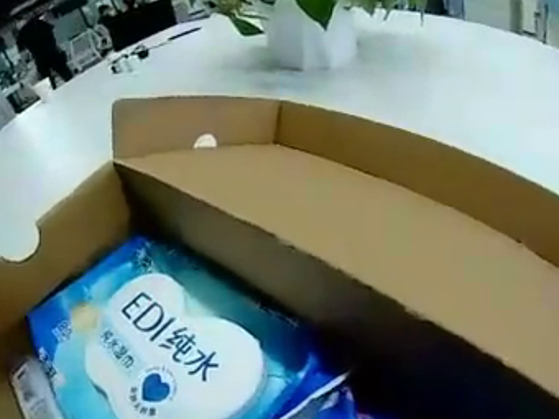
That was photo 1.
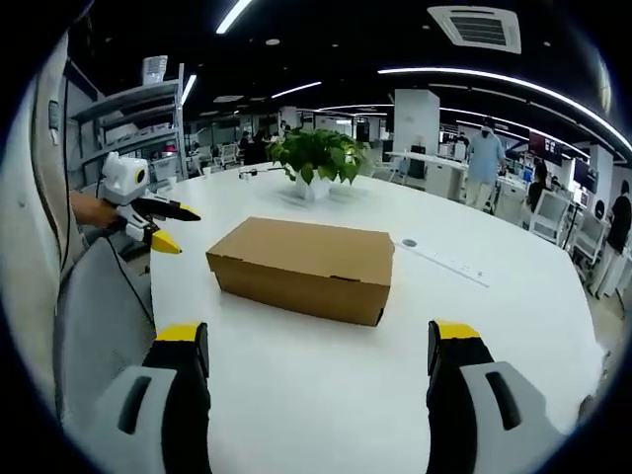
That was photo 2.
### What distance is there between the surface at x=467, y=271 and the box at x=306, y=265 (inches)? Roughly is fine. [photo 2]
15 in.

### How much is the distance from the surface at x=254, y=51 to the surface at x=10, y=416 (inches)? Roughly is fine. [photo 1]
27 in.

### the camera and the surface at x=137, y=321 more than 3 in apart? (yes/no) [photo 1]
Yes.

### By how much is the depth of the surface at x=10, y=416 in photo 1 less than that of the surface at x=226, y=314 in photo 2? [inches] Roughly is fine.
7 in.

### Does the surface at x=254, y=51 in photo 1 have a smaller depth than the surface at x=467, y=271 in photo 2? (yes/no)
No.

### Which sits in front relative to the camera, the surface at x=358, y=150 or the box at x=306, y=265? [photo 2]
The box at x=306, y=265.

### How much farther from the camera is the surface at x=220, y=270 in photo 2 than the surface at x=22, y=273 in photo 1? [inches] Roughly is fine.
7 in.

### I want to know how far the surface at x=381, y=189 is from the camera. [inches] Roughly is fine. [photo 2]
38 in.

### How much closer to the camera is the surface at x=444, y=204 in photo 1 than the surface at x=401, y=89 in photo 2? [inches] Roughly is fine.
162 in.

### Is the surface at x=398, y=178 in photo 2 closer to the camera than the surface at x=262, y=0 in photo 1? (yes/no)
No.

